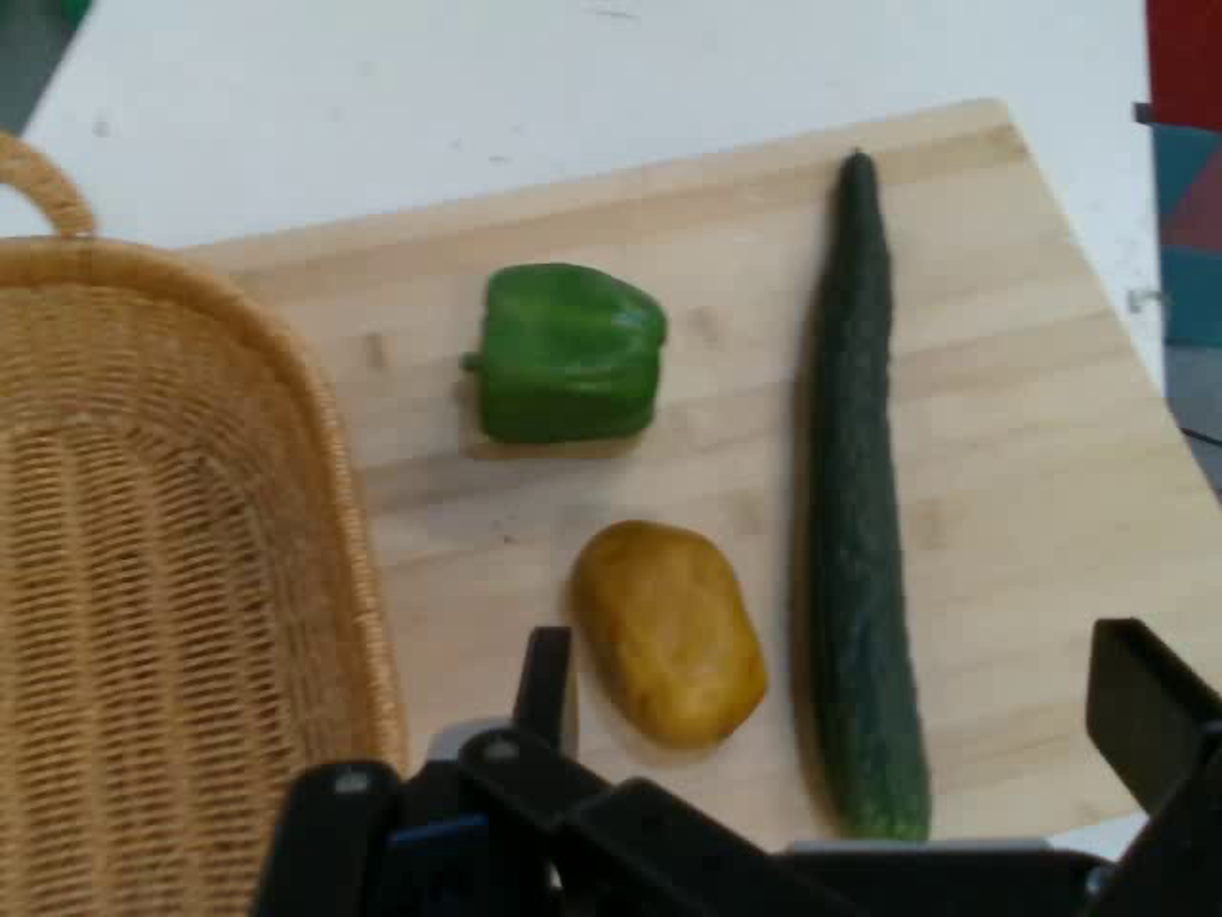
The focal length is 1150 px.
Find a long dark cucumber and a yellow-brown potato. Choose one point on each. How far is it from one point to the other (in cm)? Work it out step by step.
Long dark cucumber: pixel (863, 518), depth ≈ 46.0 cm
Yellow-brown potato: pixel (669, 633), depth ≈ 42.6 cm
Gap in the image plane ≈ 8.9 cm
Depth gap = 46.0 - 42.6 = 3.4 cm
Straight-line distance = sqrt(gap in the image plane^2 + depth gap^2) = sqrt(8.9^2 + 3.4^2) = 9.5 cm
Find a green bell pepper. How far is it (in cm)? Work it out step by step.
Pixel: (568, 356)
Edges: (566, 264), (566, 442)
Apparent size = 442 - 264 = 178 px
Actual size ≈ 7.5 cm
Distance = focal length * actual size / apparent size = 1150 * 7.5 / 178 = 48.5 cm
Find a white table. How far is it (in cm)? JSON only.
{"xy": [480, 79], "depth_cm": 63.9}
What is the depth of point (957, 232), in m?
0.575
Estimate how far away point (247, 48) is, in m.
0.648
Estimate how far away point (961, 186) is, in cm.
58.9
